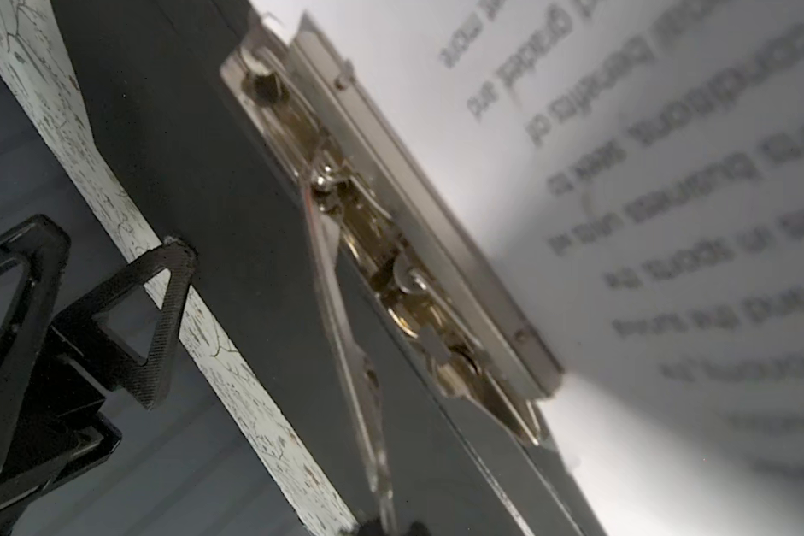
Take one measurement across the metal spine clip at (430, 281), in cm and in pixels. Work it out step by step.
Physical span ≈ 8.8 cm
Edges: (252, 26), (541, 440)
Span in pixels = √((541 − 252)² + (440 − 26)²) = 505 px
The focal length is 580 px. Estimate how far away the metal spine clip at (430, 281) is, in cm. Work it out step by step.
Depth = focal length × physical span / span in pixels = 580 × 8.8 / 505 = 10.1 cm
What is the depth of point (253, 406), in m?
0.443
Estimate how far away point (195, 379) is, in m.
0.661
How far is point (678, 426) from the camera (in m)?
0.076
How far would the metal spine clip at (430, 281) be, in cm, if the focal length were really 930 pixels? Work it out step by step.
Depth = focal length × physical span / span in pixels = 930 × 8.8 / 505 = 16.2 cm
